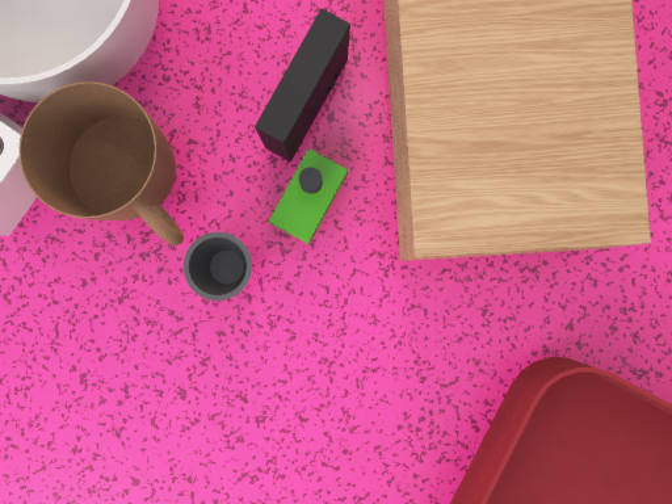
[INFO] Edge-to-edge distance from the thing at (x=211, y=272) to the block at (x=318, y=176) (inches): 1.0
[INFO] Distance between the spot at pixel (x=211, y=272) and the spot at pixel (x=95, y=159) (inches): 4.9
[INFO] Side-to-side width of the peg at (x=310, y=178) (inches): 0.7
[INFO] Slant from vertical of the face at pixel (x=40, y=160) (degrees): 3
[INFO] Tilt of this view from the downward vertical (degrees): 2
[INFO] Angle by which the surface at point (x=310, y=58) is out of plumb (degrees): 90
